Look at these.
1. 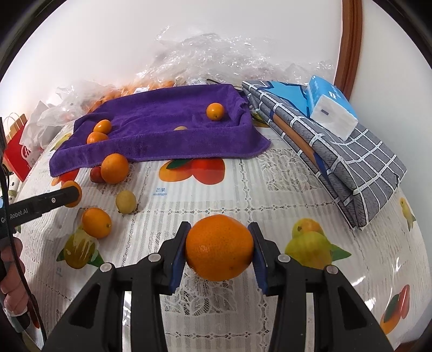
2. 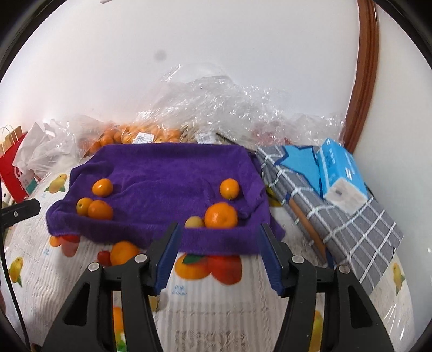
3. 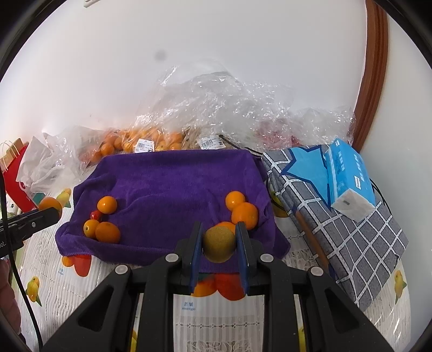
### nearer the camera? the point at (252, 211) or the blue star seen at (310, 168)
the point at (252, 211)

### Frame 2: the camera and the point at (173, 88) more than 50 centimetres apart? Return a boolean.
false

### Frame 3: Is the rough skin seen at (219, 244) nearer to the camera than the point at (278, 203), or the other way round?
the rough skin seen at (219, 244)

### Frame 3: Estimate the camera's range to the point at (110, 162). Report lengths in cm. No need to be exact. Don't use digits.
thirty-one centimetres

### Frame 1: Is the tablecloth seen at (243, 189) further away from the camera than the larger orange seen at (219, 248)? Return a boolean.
true

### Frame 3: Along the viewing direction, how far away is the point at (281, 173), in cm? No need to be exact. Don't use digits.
twenty-six centimetres

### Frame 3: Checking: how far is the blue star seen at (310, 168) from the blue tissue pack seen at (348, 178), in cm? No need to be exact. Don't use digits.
nine centimetres

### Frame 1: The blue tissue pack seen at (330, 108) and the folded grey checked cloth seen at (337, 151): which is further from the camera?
the blue tissue pack

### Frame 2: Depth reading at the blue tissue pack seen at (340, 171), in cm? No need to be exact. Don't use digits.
twenty-three centimetres

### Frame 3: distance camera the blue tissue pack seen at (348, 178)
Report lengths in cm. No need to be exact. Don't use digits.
twenty-one centimetres

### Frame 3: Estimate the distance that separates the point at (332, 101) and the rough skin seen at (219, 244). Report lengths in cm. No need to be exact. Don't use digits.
fifty-three centimetres

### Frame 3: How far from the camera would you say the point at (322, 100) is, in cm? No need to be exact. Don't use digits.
thirty-eight centimetres

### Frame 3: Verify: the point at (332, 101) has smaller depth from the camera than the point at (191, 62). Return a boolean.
false

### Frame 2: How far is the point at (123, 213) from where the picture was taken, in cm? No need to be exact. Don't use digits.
twenty-three centimetres

